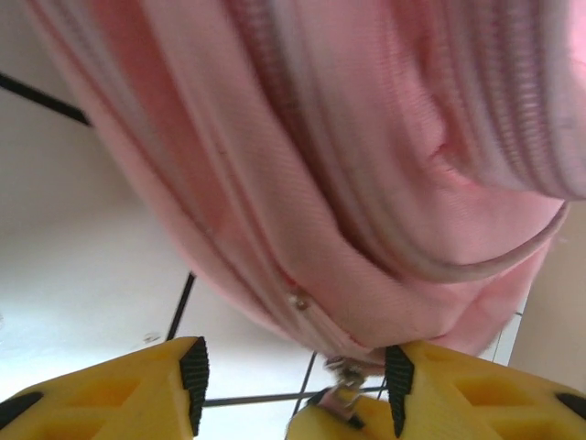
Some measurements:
Operator: point (x=116, y=143) further from lens than point (x=172, y=262)
(Y/N)
Robot: N
Operator: Point (x=269, y=393) closer than point (x=380, y=427)? (Y/N)
Robot: N
Operator: Report the depth value at point (x=538, y=290). Give it in cm.
Robot: Approximately 61.7 cm.
Operator: Depth-wise, point (x=153, y=342) or point (x=70, y=310): which comes first?
Robot: Going with point (x=70, y=310).
Operator: Roughly how far is point (x=538, y=290) from point (x=116, y=143) in the actual scene (cm)?
Robot: 71.6 cm or so.
